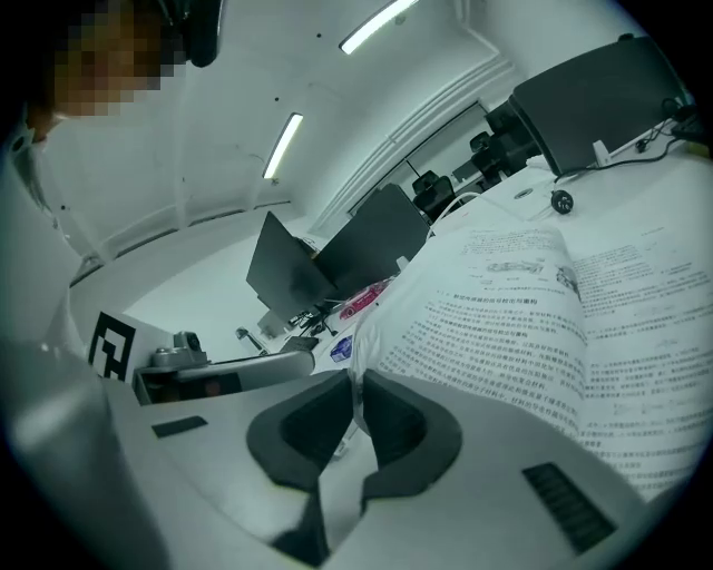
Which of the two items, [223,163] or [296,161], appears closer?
[223,163]

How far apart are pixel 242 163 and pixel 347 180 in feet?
6.409

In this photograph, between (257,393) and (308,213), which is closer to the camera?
(257,393)

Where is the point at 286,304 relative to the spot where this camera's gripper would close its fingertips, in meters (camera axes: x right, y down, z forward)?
(-0.362, 0.042, 0.715)

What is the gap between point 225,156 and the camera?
1896 millimetres

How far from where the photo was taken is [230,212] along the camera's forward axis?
9.482 ft

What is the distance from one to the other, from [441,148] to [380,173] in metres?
1.257

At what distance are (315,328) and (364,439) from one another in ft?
1.885

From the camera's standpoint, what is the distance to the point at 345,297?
75.5 centimetres

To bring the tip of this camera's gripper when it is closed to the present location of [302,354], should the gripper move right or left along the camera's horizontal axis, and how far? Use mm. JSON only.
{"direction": "left", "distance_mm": 40}

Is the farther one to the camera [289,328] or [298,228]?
[298,228]

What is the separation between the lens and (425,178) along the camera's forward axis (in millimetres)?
1729

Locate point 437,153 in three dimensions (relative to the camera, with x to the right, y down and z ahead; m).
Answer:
(1.445, -2.463, 2.486)

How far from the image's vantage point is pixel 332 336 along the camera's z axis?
51.7 cm

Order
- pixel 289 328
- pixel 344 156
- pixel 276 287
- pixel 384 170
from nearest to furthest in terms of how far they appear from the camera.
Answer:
pixel 276 287, pixel 289 328, pixel 344 156, pixel 384 170

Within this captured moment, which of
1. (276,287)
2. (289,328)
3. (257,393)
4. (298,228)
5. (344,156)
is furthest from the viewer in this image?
(298,228)

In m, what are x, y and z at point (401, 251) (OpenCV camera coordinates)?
(0.132, -0.109, 0.511)

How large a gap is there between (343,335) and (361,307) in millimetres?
120

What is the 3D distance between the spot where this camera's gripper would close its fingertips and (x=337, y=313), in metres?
0.615

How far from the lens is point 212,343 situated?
1912 millimetres

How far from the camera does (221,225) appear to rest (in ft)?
8.788

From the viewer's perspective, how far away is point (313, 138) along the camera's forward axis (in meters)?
2.614

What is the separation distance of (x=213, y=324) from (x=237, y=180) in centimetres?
263.0

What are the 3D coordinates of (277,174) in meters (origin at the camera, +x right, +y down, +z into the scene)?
(-1.746, -2.411, 3.047)

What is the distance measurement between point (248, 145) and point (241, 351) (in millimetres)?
3307

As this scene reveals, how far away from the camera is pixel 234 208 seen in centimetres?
298.1

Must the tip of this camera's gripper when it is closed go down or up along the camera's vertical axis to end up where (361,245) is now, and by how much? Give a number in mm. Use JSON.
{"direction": "up", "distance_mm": 191}
